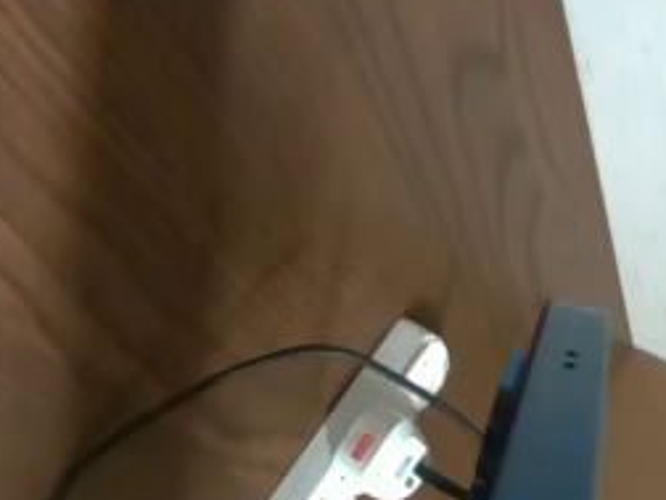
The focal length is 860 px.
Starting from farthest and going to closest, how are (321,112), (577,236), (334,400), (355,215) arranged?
(577,236), (334,400), (355,215), (321,112)

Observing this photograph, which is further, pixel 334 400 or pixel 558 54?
pixel 558 54

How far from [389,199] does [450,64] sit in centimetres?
8.3

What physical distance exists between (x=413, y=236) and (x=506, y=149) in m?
0.097

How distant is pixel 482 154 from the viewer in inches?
21.94

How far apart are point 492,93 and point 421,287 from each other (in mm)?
131

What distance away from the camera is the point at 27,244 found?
1.094 ft

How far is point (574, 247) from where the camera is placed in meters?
0.729

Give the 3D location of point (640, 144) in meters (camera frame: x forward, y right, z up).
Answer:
(0.629, 0.226, 0.077)

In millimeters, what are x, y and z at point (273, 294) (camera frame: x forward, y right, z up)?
(457, -31, -24)

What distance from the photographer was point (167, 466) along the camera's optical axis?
44.6 centimetres

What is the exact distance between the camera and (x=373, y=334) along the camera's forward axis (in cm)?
54.6

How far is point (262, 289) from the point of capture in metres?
0.447

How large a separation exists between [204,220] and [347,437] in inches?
7.35

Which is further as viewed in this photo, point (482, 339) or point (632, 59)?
point (482, 339)

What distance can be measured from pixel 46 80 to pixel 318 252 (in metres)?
0.192

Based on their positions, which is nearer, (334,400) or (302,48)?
(302,48)

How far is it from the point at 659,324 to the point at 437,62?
1.638 ft

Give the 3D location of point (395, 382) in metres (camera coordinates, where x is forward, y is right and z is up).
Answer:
(0.539, 0.040, -0.084)

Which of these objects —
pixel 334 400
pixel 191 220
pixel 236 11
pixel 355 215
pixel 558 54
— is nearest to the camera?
pixel 236 11

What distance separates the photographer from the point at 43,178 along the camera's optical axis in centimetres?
32.8

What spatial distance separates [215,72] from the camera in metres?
0.370

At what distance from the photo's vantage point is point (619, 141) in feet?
2.114
